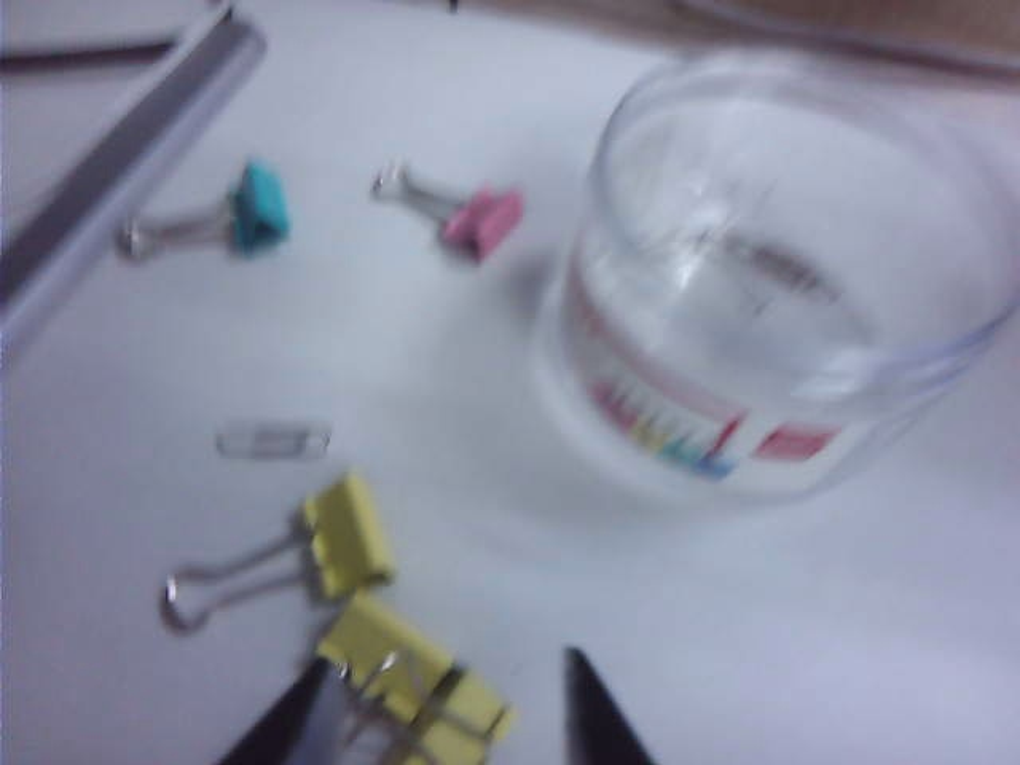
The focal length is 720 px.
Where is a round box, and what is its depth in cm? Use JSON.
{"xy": [765, 287], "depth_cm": 23.1}
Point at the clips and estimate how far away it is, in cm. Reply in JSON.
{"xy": [375, 598], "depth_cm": 16.9}
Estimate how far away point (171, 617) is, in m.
0.162
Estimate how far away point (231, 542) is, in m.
0.173
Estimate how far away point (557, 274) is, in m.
0.228
